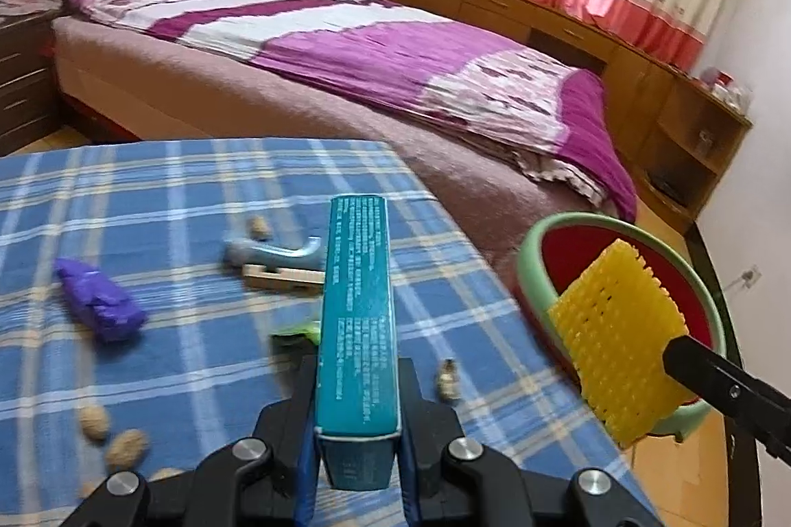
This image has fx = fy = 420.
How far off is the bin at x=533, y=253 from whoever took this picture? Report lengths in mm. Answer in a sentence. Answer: From where the picture was taken, the bin at x=533, y=253 is about 332 millimeters away.
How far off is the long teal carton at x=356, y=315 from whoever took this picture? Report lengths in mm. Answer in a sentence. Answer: From where the picture was taken, the long teal carton at x=356, y=315 is about 114 millimeters away.
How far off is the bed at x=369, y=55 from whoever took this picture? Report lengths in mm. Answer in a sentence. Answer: From where the picture was taken, the bed at x=369, y=55 is about 911 millimeters away.
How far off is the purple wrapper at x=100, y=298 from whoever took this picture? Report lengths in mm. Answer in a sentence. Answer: From where the picture was taken, the purple wrapper at x=100, y=298 is about 202 millimeters away.
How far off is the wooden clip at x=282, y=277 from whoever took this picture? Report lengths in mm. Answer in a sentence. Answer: From where the picture was taken, the wooden clip at x=282, y=277 is about 277 millimeters away.
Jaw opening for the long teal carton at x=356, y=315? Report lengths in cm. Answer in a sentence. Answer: Measured across, the long teal carton at x=356, y=315 comes to 2 centimeters.
